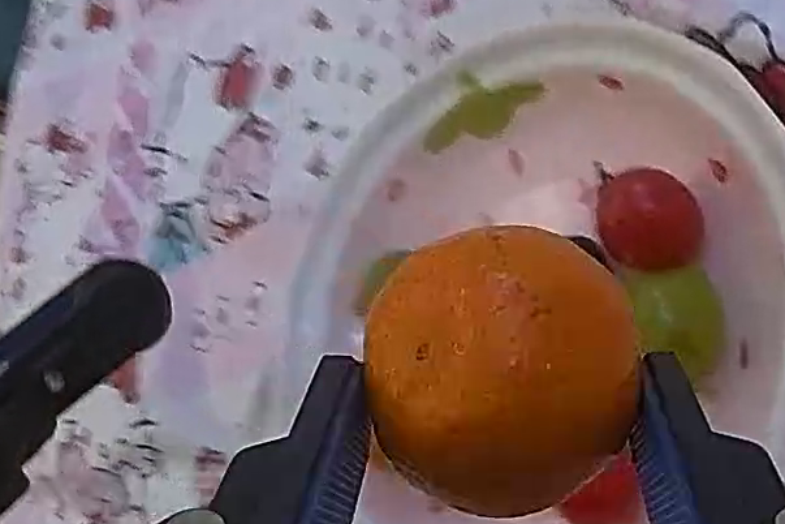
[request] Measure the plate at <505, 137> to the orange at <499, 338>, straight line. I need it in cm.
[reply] about 17.8 centimetres
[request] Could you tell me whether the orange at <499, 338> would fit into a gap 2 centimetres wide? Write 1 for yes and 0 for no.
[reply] 0
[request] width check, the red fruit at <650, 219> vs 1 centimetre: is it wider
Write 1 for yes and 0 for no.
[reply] 1
